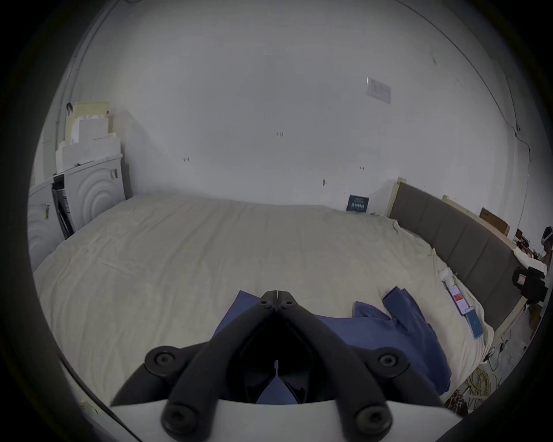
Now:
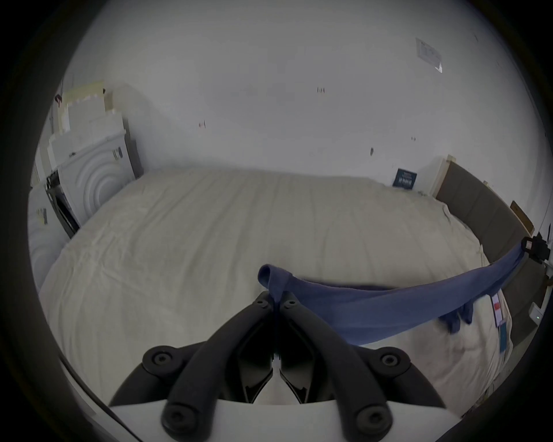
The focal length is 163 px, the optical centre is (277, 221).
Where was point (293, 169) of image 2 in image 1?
[257, 199]
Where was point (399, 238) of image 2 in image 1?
[336, 246]
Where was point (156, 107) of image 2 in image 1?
[149, 138]
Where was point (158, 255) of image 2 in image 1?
[147, 252]
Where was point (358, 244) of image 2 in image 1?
[297, 250]
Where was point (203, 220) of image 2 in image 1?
[182, 232]
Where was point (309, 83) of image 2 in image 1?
[271, 128]
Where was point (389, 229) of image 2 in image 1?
[329, 240]
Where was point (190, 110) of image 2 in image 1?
[177, 145]
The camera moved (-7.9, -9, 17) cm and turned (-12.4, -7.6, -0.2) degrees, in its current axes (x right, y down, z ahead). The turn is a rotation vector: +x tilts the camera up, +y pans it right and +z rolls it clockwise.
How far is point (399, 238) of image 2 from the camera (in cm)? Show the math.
Same point in image 1: (336, 246)
Lens distortion: too large to triangulate
Depth ≈ 45.4 cm
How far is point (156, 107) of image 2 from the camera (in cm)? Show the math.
Same point in image 1: (149, 138)
Lens distortion: too large to triangulate
Depth ≈ 67.7 cm
